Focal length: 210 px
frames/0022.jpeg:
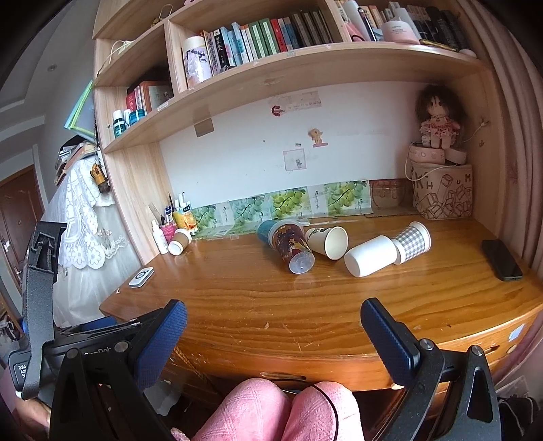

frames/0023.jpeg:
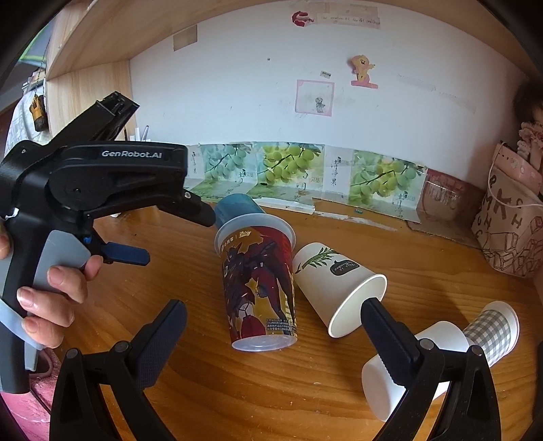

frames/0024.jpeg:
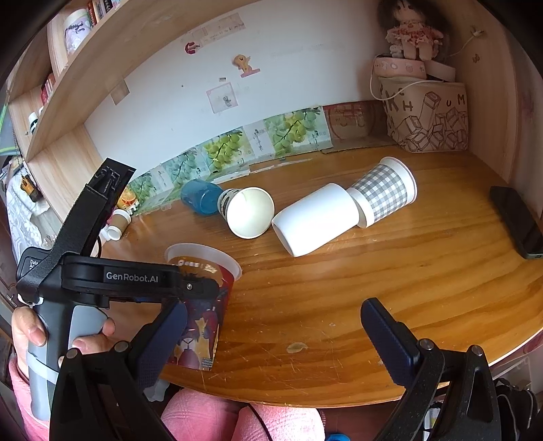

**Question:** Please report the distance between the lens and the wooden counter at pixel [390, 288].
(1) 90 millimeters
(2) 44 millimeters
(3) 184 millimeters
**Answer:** (3)

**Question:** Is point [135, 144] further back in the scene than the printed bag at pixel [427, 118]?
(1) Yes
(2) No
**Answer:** (1)

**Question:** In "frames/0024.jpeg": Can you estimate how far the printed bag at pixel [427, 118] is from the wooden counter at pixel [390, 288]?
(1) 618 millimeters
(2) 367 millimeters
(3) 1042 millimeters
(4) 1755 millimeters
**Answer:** (2)

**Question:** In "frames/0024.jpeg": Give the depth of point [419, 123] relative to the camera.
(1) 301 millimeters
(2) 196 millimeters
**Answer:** (1)

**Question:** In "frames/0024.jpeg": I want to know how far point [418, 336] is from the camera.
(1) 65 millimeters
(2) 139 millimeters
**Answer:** (2)

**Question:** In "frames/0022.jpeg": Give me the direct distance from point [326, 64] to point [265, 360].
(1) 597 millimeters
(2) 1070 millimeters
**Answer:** (1)

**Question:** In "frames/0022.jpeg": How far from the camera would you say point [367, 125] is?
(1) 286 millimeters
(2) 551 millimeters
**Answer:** (2)

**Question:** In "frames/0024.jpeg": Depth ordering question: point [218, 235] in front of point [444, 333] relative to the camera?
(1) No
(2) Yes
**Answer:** (1)

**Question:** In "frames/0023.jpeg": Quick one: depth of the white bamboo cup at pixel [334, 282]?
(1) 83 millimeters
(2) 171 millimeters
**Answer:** (2)

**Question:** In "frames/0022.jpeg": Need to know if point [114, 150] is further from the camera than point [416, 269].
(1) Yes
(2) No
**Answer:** (1)

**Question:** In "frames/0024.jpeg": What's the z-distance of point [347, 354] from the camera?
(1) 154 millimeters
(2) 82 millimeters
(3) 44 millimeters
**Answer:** (1)

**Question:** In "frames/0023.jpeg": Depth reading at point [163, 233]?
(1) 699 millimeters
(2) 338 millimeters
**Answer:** (2)

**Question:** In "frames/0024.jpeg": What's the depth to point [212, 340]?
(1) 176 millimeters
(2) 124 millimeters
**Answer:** (1)

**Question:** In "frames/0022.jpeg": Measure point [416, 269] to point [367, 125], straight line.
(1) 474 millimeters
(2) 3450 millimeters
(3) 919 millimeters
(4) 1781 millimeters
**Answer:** (1)

